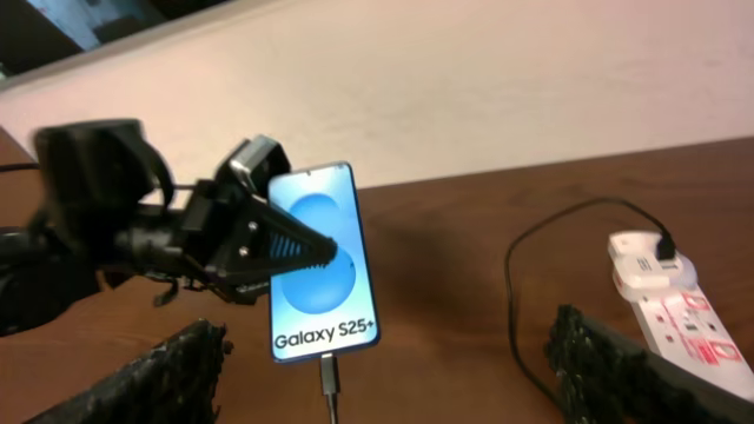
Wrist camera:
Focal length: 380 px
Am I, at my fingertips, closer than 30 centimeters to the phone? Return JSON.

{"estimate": true}

